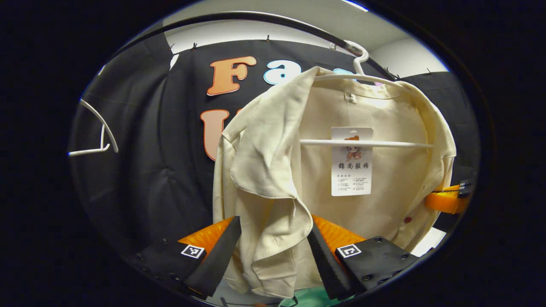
Point column 225, row 243 is at a depth of 83 millimeters.
In camera coordinates, point column 210, row 151 has a depth of 646 millimeters.
The distance separating point column 339, row 106 and point column 285, row 114 is roughly 71 millimeters.
In terms of distance to the camera, between point column 188, row 231 and point column 285, row 114 the larger belongs to point column 188, row 231.
The depth at point column 339, row 106 is 135 millimeters.
Point column 195, row 68 sits 648 millimeters from the camera.
